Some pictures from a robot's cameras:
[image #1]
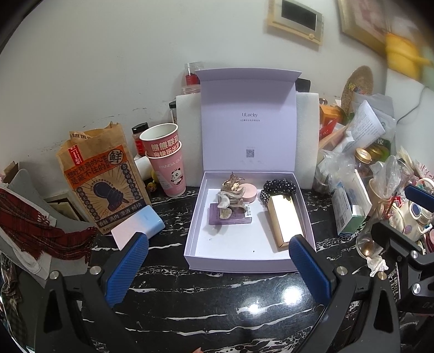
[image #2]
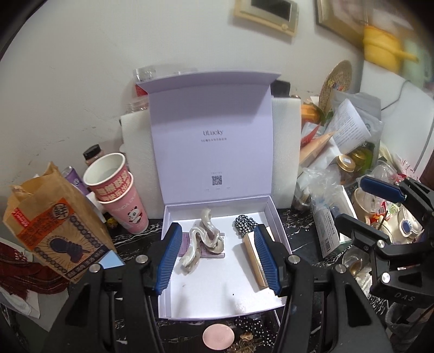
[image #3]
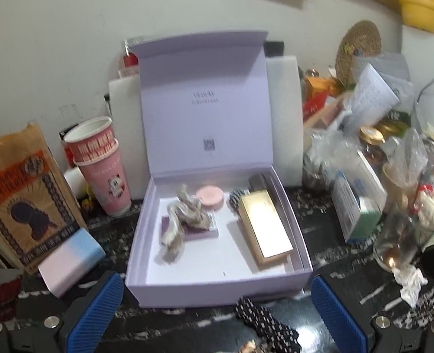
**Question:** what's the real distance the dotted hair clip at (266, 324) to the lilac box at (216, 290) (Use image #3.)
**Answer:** The distance is about 2.8 in.

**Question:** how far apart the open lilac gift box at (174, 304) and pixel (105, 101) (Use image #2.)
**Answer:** Estimated: 20.5 in.

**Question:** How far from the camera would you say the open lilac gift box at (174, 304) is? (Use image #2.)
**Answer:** 9.2 in.

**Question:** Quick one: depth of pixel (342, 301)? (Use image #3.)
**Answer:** 2.8 in or so.

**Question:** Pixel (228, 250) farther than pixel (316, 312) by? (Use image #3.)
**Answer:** It's 3.7 in farther away.

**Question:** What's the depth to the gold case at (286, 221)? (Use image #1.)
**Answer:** 11.6 in from the camera.

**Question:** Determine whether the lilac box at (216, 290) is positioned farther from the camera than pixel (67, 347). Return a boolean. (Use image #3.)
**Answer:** true

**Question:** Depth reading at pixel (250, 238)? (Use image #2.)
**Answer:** Somewhere near 10.7 in.

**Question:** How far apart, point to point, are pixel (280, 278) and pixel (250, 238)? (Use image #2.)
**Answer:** It's about 8.4 in.

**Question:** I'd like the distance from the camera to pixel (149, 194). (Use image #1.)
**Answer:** 17.8 in.

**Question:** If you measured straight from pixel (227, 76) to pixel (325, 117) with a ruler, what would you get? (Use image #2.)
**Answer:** Roughly 16.0 in.

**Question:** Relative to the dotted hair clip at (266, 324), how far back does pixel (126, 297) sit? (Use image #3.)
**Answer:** 2.4 in, approximately.

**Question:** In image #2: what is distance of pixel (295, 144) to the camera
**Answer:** Somewhere near 11.6 in.

